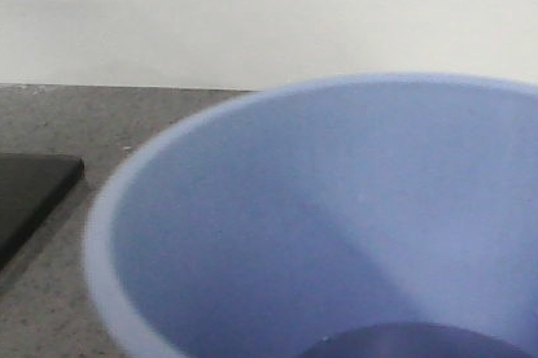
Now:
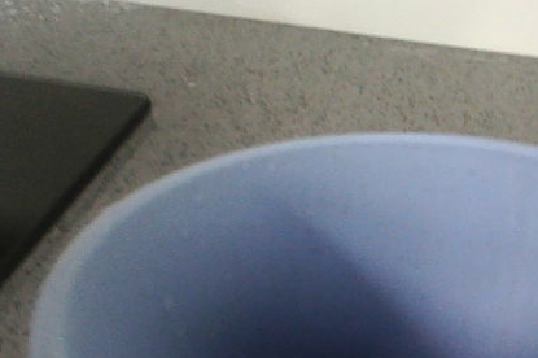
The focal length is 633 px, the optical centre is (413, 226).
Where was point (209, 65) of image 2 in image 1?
[142, 129]
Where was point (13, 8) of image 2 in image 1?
out of view
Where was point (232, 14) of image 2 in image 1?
[160, 86]
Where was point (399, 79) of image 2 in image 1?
hidden
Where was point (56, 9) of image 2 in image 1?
out of view
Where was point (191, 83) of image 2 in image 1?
[125, 147]
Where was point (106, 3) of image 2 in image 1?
[23, 87]
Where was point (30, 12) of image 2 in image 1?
out of view
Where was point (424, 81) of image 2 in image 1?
hidden
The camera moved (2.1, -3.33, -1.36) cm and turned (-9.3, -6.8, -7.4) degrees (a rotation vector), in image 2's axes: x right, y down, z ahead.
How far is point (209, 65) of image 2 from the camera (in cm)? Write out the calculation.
Same point in image 1: (142, 129)
Lens distortion: small
Corrected for the turn = (142, 129) rotated by (9.3, 6.8, 7.4) degrees = (239, -3)
Parallax in y = -3 - 65 = -68 px
Pixels from centre = -3 - 226 = -229 px
Depth = (focal length * move down - pixels from centre * move ahead) / parallax = (633 * (-3.33) - (-229) * (-1.36)) / (-68) = (-2107.89 - 311.44) / (-68) = -2419.33 / (-68) = 35.6 cm
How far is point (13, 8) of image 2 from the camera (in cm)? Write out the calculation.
Same point in image 1: out of view, so can't triangulate
Estimated depth ~ 39.4 cm
